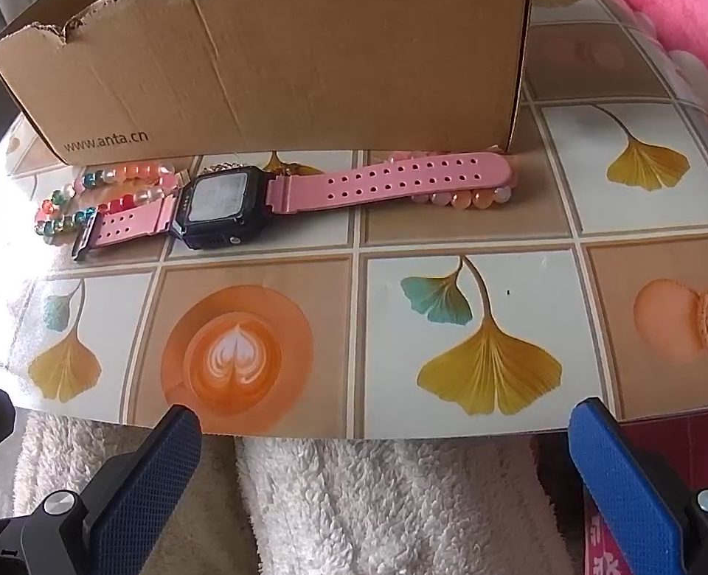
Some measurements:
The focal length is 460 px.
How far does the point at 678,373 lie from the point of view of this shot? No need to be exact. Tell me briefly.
6 in, roughly.
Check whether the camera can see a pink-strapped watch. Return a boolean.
true
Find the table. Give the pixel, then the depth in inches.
666,267, 7 in
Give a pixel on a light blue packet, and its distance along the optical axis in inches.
I can't see the light blue packet here.
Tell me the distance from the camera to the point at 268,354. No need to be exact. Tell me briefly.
7 in from the camera.
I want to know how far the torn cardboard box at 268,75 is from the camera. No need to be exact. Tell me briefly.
The torn cardboard box at 268,75 sits about 8 in away.
